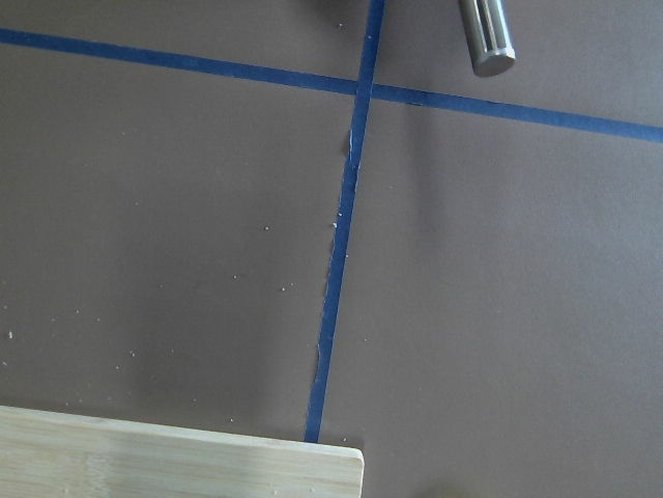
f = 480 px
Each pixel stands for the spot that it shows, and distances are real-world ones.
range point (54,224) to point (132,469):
0.17 m.
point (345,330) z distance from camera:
0.33 m.
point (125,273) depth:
0.33 m.
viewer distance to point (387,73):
0.33 m.
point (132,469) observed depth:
0.31 m.
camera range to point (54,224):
0.33 m.
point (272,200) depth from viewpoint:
0.33 m.
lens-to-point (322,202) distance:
0.33 m.
